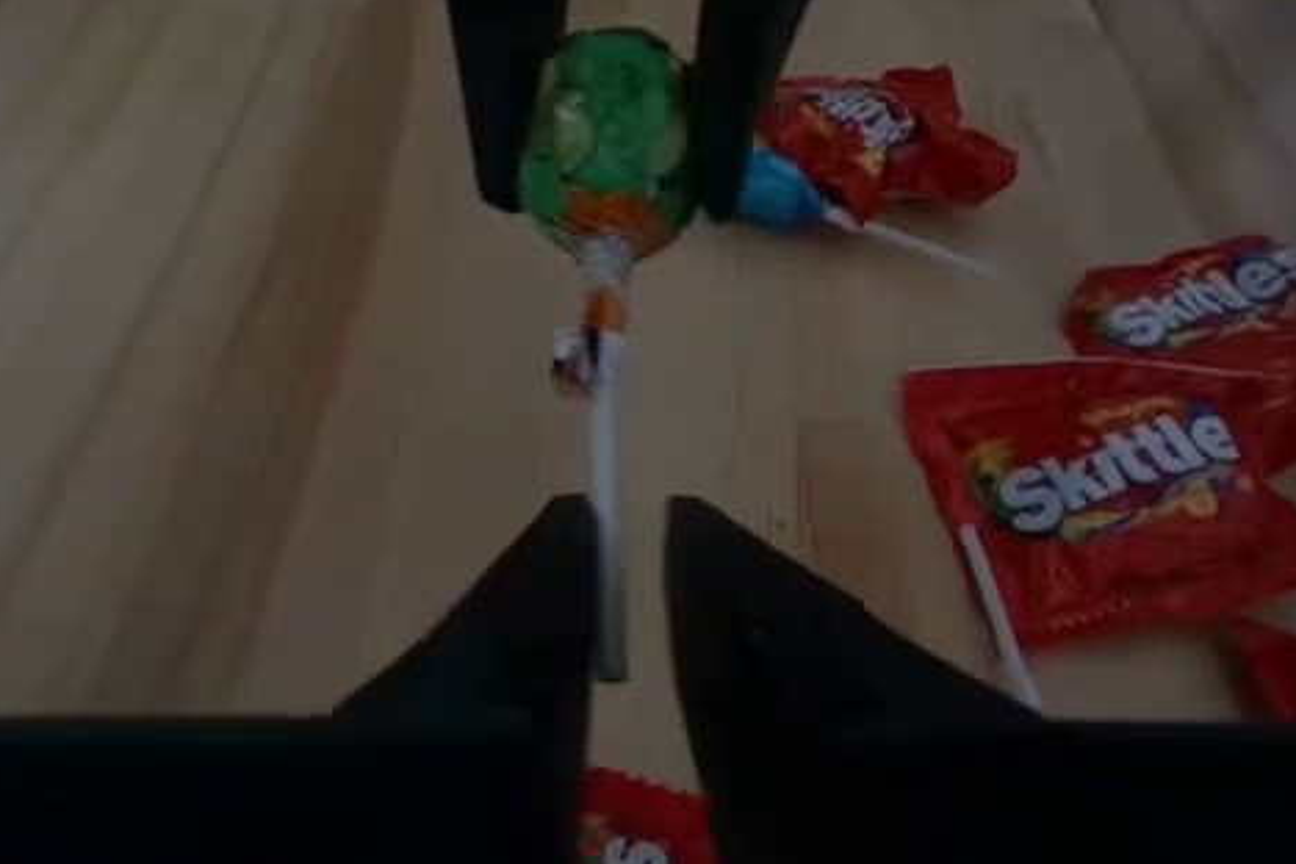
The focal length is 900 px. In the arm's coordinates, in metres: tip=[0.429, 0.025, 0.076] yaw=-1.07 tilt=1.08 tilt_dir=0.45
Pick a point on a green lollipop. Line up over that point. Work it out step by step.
Green lollipop: pixel (610, 145)
Going straight down, the gripper lands at: (582, 757)
Offset right in the image ≈ -0.007 m, after correcting for the viewing angle (in raw pixels, the point is right of the landing spot)
Offset up in the image ≈ 0.041 m
Image right, in the arm's axes = (cos(yaw), sin(yaw)) = (cos(-1.07), sin(-1.07)) = (0.480, -0.877)
Image up, in the arm's axes = (-sin(yaw), cos(yaw)) = (0.877, 0.480)
Move = offset right × image right + offset up × image up = -0.007 × (0.480, -0.877) + 0.041 × (0.877, 0.480) = (0.033, 0.026) m
Goal = tip + move = (0.429, 0.025) + (0.033, 0.026) = (0.462, 0.051) m
Length of the move = √(0.033² + 0.026²) = 0.042 m
Lined up already (within 0.02 m)? 0.042 ≥ 0.02, so no
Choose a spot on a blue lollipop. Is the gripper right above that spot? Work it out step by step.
Blue lollipop: pixel (782, 186)
Going straight down, the gripper lands at: (582, 757)
Offset right in the image ≈ 0.055 m
Offset up in the image ≈ 0.149 m
Image right, in the arm's axes = (cos(yaw), sin(yaw)) = (cos(-1.07), sin(-1.07)) = (0.480, -0.877)
Image up, in the arm's axes = (-sin(yaw), cos(yaw)) = (0.877, 0.480)
Move = offset right × image right + offset up × image up = 0.055 × (0.480, -0.877) + 0.149 × (0.877, 0.480) = (0.157, 0.023) m
Goal = tip + move = (0.429, 0.025) + (0.157, 0.023) = (0.586, 0.048) m
Length of the move = √(0.157² + 0.023²) = 0.159 m
Lined up (within 0.02 m)? 0.159 ≥ 0.02, so no
